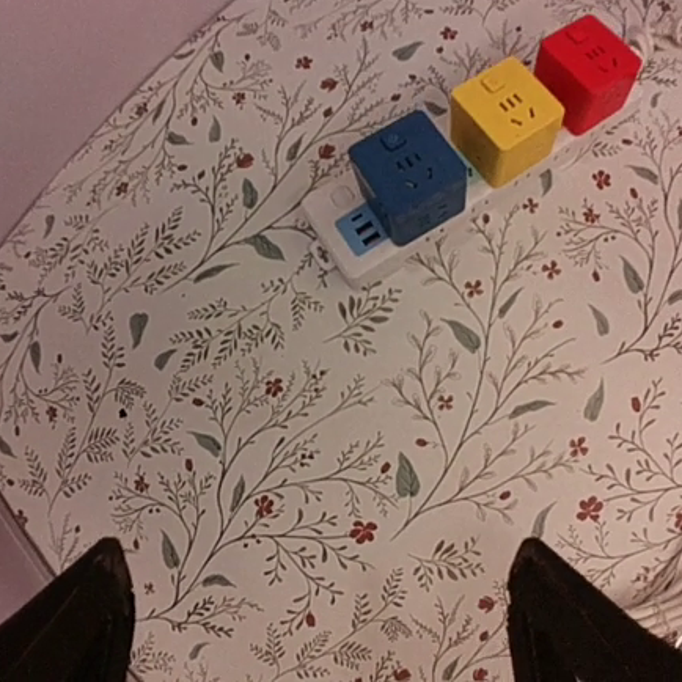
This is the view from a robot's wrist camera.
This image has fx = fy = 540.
Which way do you tap the white power strip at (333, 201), left or right in this view, to close the gap between it and the yellow cube at (505, 115)?
(a) right
(b) left
-> (a) right
Numbering them 1 and 2 from the left in this photo, which gets number 1, the white power strip or the yellow cube at (505, 115)?
(a) the yellow cube
(b) the white power strip
-> (b) the white power strip
